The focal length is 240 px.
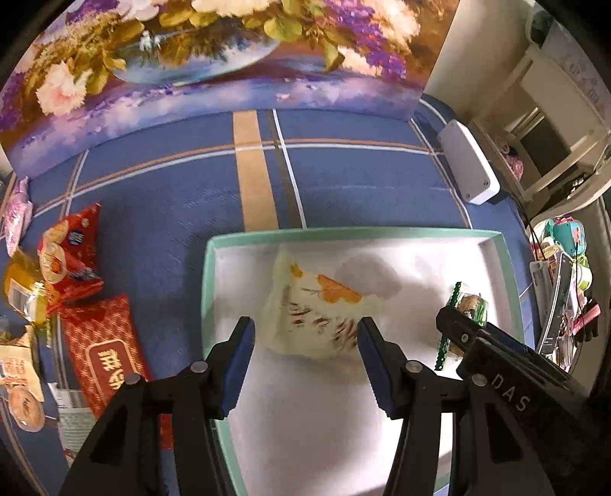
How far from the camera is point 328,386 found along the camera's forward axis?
5.78 inches

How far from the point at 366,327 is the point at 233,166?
171 millimetres

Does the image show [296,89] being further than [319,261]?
Yes

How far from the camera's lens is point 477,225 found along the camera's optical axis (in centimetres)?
23.2

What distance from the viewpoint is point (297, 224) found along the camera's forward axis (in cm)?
18.3

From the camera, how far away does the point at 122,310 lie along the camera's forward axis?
130 mm

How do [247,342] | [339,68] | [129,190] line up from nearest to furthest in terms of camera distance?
[247,342]
[129,190]
[339,68]

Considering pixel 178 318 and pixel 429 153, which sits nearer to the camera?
pixel 178 318

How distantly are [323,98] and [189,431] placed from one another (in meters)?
0.300

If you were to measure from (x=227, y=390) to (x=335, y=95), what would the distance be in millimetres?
291

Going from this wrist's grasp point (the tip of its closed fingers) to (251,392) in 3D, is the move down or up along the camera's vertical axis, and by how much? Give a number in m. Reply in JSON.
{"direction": "down", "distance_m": 0.053}

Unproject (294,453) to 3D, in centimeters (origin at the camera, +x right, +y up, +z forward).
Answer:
(-0.7, -13.7, 12.6)

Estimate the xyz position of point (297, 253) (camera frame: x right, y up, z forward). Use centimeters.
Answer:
(-0.5, 0.6, 16.8)

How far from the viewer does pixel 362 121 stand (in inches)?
9.65

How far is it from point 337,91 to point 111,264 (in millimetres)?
289

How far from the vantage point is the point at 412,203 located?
0.709 feet

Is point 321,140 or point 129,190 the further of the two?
point 321,140

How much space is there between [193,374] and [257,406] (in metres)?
0.089

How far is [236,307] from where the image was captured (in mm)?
152

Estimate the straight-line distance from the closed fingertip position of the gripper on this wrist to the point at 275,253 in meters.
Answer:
0.054

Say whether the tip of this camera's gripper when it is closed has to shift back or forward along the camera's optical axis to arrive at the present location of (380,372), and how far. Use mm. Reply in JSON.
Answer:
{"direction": "back", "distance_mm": 54}

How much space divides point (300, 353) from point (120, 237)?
17.0 cm

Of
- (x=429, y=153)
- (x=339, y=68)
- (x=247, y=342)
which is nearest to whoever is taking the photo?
(x=247, y=342)

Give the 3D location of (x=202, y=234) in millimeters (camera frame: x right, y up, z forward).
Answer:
(-77, 21, 166)

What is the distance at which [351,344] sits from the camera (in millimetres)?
132

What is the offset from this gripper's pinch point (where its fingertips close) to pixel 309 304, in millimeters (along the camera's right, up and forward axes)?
(3, 9, 8)

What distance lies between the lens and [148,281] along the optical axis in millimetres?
146
